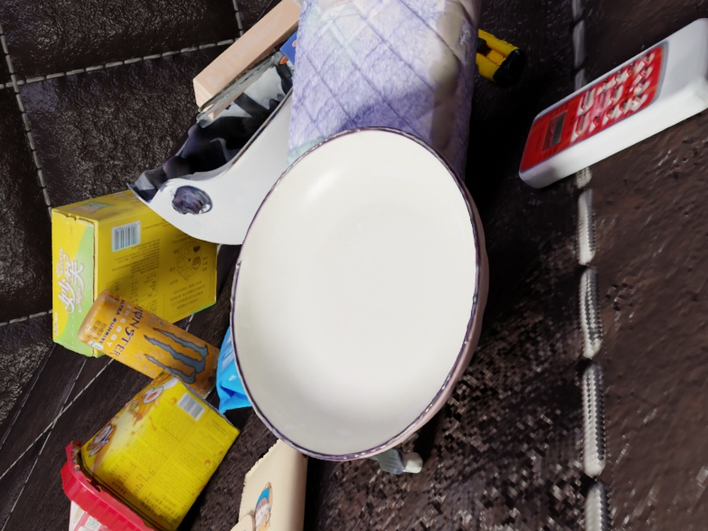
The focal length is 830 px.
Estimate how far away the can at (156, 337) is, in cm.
85.6
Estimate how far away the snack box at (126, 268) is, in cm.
96.1
